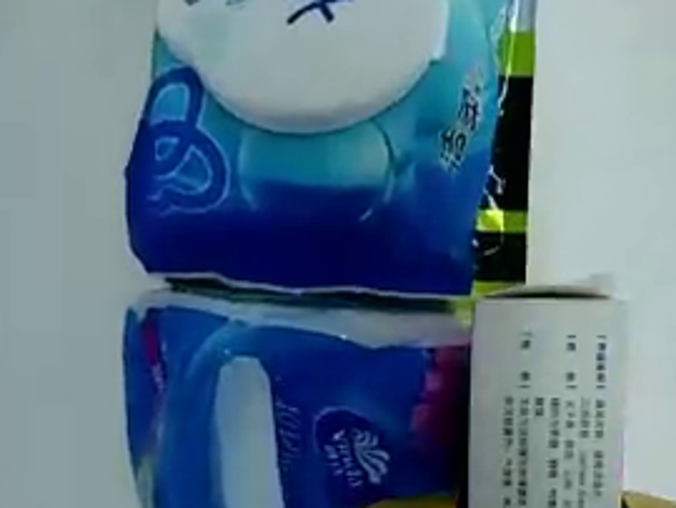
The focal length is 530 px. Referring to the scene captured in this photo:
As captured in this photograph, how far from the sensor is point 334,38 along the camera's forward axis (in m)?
0.10

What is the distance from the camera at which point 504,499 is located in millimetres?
80

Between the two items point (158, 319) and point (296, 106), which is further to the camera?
point (158, 319)

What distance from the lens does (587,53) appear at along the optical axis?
0.517ft

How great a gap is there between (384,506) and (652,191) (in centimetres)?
12.7

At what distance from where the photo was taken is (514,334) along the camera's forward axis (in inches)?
3.34

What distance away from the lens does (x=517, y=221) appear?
0.505 feet

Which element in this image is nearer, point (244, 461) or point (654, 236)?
point (244, 461)

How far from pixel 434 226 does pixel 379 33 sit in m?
0.04

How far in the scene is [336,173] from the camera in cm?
10.8

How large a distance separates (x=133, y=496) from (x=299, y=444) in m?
0.12

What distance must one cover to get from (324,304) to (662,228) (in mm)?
108

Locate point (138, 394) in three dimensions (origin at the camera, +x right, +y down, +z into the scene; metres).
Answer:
(-0.055, 0.035, 0.131)

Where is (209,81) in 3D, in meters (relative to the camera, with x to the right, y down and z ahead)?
(-0.029, -0.035, 0.106)

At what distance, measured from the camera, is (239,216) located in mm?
119

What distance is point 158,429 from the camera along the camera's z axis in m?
0.12

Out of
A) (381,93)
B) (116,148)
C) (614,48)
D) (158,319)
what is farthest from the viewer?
(116,148)

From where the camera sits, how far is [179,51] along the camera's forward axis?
0.11m

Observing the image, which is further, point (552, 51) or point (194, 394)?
point (552, 51)

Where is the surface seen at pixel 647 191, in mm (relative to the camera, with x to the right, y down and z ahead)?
(98, -21, 147)

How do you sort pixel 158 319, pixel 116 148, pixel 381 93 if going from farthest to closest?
pixel 116 148 > pixel 158 319 > pixel 381 93

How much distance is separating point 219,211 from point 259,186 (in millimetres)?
12

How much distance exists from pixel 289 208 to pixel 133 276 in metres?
0.10
